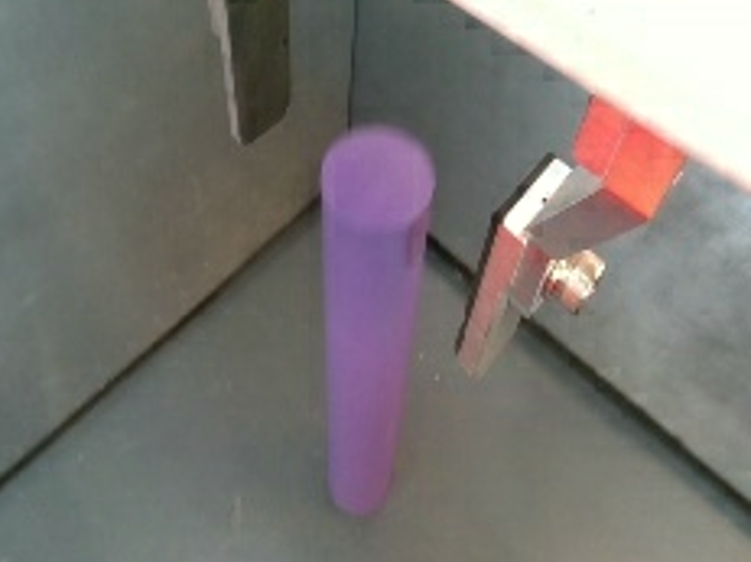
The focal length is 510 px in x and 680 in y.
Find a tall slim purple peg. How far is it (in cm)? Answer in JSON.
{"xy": [375, 186], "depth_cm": 14.3}
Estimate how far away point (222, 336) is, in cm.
30.6
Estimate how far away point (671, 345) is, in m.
0.261
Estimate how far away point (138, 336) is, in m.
0.288
